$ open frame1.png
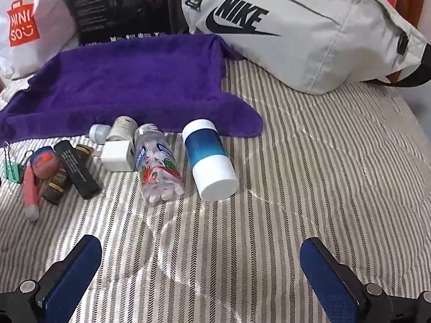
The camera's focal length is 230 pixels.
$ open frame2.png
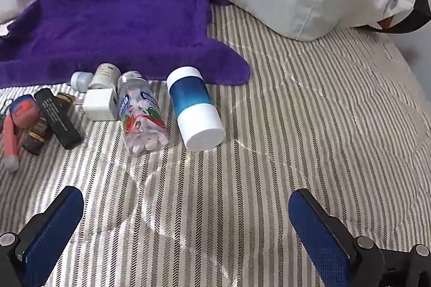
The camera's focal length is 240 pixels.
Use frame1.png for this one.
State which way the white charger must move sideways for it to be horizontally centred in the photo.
right
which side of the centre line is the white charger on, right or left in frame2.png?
left
